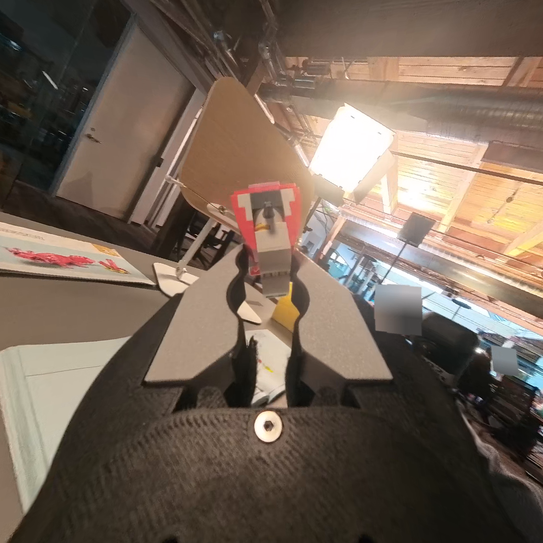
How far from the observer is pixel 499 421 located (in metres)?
3.364

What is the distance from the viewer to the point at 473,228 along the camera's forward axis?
16.335 ft

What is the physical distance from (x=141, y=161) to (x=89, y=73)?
1050mm

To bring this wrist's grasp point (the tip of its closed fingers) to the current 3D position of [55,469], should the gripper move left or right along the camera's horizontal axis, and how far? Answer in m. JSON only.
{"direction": "left", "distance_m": 0.045}

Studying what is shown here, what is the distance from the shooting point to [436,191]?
450.4 centimetres

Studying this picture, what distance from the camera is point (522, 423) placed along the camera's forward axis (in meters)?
3.211

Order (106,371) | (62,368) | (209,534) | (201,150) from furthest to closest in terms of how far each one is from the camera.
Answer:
(201,150)
(62,368)
(106,371)
(209,534)

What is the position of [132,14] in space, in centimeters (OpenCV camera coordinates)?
(-162.8, -300.7, 266.4)

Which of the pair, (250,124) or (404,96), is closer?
(250,124)

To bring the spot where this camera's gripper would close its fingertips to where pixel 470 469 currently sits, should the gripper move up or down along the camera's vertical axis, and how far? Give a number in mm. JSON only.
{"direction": "down", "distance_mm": 56}

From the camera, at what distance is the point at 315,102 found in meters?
2.722

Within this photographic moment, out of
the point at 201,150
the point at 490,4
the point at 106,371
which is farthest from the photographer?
the point at 490,4

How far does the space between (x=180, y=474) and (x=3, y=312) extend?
0.237 m

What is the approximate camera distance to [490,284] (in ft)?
16.204

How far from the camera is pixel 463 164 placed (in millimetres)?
3499

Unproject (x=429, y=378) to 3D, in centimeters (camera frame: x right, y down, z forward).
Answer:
(4.4, 3.0, 6.4)

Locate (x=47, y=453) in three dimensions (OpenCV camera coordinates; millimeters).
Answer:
(-116, 94, 118)

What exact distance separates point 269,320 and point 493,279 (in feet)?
21.290

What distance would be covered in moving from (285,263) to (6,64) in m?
4.459

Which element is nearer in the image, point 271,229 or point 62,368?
point 271,229

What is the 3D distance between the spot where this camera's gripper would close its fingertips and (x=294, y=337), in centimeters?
8.3

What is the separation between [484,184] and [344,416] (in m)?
5.189

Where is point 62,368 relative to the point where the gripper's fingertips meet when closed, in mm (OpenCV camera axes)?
(-150, 85, 11)

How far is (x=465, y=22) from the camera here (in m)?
1.704

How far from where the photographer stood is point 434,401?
0.059 meters

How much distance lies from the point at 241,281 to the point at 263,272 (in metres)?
0.020

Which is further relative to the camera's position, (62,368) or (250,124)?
(250,124)
